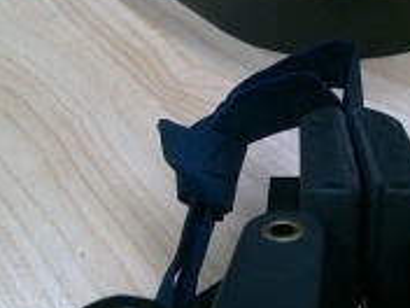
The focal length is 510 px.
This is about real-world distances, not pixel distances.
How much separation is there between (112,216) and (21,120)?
2.12 inches

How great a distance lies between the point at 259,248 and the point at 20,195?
119 mm

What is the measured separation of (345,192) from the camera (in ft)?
0.254

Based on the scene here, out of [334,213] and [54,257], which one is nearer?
[334,213]

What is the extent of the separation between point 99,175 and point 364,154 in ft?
0.330

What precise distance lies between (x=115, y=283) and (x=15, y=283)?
0.029 m

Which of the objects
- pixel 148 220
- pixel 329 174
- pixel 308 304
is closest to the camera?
pixel 308 304

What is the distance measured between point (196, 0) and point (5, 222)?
97mm

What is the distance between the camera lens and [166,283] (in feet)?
0.388

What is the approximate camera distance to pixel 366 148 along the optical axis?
0.088 m

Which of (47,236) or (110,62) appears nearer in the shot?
(47,236)

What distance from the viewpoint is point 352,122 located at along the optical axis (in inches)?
4.03

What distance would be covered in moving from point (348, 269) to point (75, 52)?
149 millimetres

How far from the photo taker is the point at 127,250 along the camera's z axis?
15.1 cm

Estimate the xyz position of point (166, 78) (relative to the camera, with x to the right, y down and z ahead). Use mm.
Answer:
(-13, -27, 182)

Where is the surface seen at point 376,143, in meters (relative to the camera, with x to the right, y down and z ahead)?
(0.031, -0.002, 0.088)

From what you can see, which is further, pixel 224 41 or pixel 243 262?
pixel 224 41

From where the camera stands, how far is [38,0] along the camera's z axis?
22.0cm

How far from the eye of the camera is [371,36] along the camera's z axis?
0.157m

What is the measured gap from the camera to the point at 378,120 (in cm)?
9.8

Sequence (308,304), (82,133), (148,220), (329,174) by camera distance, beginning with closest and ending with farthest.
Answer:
1. (308,304)
2. (329,174)
3. (148,220)
4. (82,133)

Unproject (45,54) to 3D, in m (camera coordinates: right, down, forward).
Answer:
(-0.058, -0.037, 0.202)

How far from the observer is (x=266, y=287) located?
0.204ft
